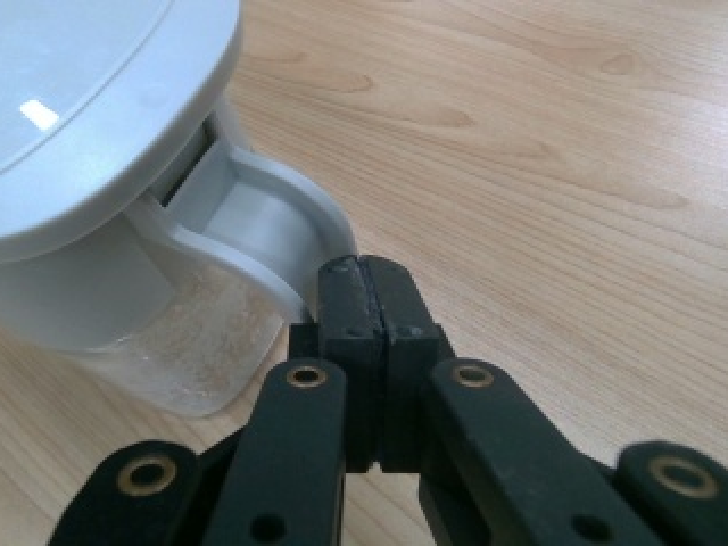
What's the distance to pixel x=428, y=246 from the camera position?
18.6 cm.
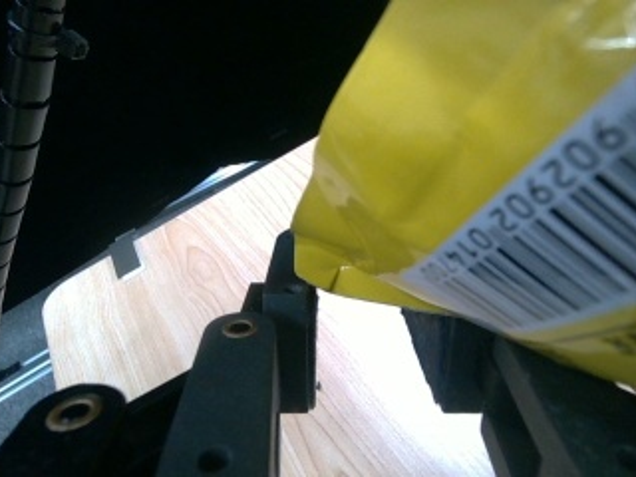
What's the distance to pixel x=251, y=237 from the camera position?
35.3 cm.
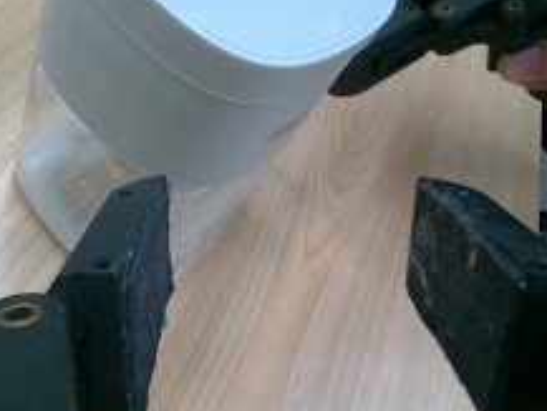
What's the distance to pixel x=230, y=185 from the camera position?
16.6 cm.
